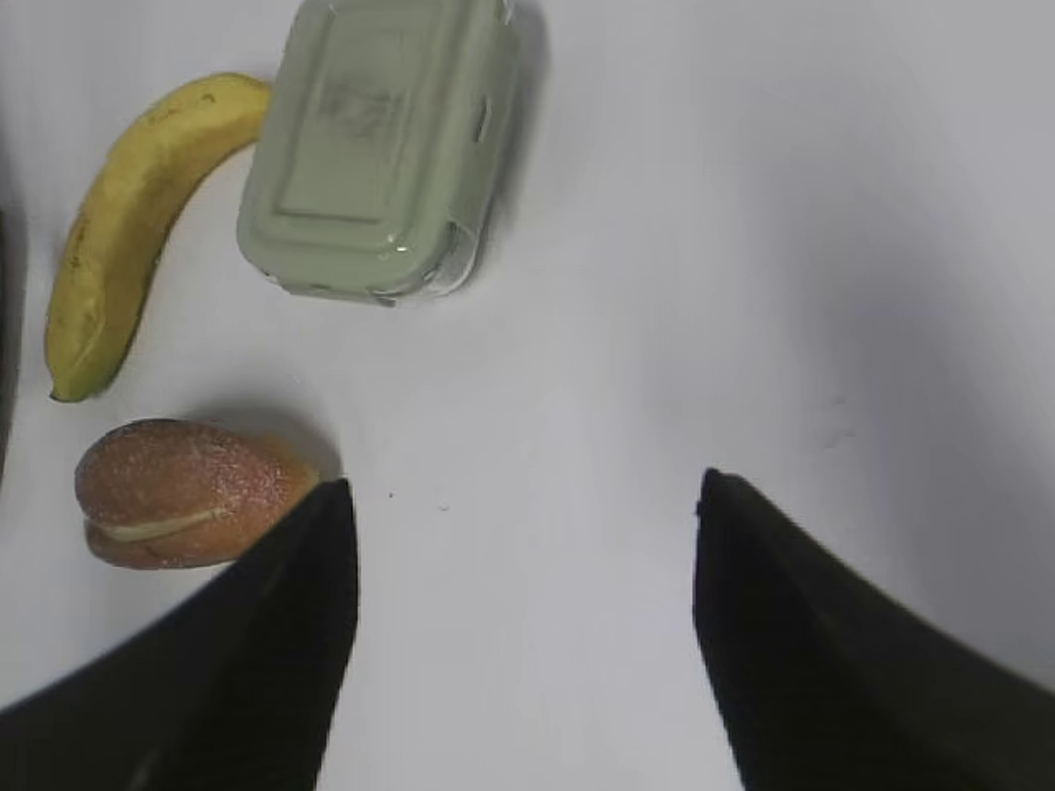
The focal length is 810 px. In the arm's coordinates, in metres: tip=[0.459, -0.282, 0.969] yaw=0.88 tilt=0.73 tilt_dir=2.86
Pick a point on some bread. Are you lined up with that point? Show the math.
Bread: pixel (183, 491)
Going straight down, the gripper lands at: (687, 545)
Gap right in the image ≈ -0.190 m
Gap up in the image ≈ 0.024 m
Image right, in the arm's axes = (cos(yaw), sin(yaw)) = (cos(0.88), sin(0.88)) = (0.637, 0.771)
Image up, in the arm's axes = (-sin(yaw), cos(yaw)) = (-0.771, 0.637)
Move = gap right · image right + gap up · image up = -0.190 · (0.637, 0.771) + 0.024 · (-0.771, 0.637) = (-0.140, -0.131) m
Target = tip + move = (0.459, -0.282) + (-0.140, -0.131) = (0.319, -0.413) m
Distance to move = √((-0.140)² + (-0.131)²) = 0.192 m
Lined up (within 0.02 m)? 0.192 ≥ 0.02, so no
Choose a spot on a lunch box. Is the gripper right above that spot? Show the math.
Lunch box: pixel (381, 139)
Going straight down, the gripper lands at: (687, 545)
Gap right in the image ≈ -0.102 m
Gap up in the image ≈ 0.155 m
Image right, in the arm's axes = (cos(yaw), sin(yaw)) = (cos(0.88), sin(0.88)) = (0.637, 0.771)
Image up, in the arm's axes = (-sin(yaw), cos(yaw)) = (-0.771, 0.637)
Move = gap right · image right + gap up · image up = -0.102 · (0.637, 0.771) + 0.155 · (-0.771, 0.637) = (-0.184, 0.020) m
Target = tip + move = (0.459, -0.282) + (-0.184, 0.020) = (0.275, -0.262) m
Distance to move = √((-0.184)² + 0.020²) = 0.185 m
Lined up (within 0.02 m)? 0.185 ≥ 0.02, so no
